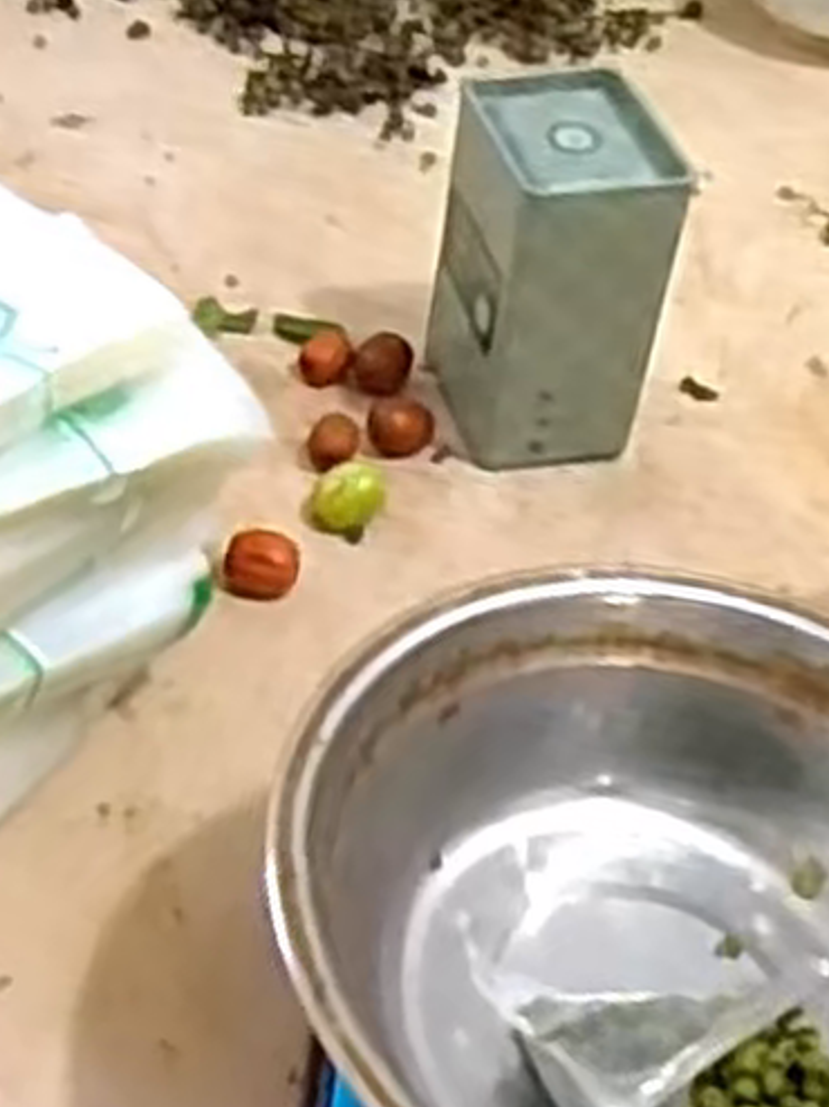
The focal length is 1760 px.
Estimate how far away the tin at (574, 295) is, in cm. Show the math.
Opposite edges: (590, 67), (533, 469)
Real span ≈ 14.7 cm
Apparent span = √((590 − 533)² + (469 − 67)²) = 406 px
Distance = focal length × real span ÷ apparent span = 1760 × 14.7 ÷ 406 = 63.7 cm
